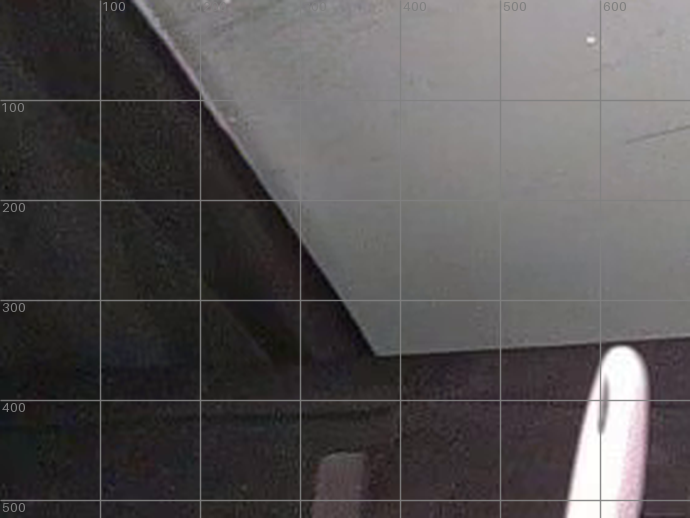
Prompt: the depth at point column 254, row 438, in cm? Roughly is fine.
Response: 58

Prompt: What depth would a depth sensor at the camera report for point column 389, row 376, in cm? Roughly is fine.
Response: 54

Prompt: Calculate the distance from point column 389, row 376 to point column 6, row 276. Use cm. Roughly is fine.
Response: 54

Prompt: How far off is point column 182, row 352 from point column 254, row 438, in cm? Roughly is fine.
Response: 48

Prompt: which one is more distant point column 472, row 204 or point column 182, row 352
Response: point column 182, row 352

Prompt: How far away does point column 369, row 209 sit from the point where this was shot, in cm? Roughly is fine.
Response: 97

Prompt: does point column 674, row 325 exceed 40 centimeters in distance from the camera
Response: yes

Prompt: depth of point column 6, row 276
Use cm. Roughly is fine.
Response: 96

